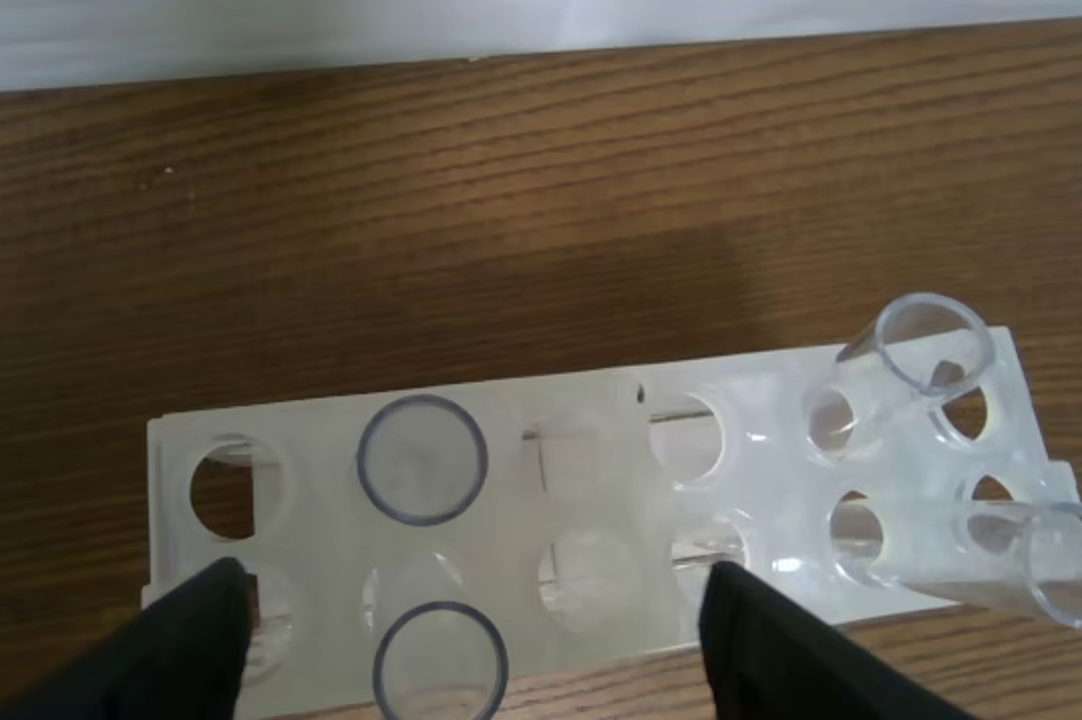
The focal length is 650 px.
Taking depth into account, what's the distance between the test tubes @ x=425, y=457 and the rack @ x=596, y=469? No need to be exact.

0.03 m.

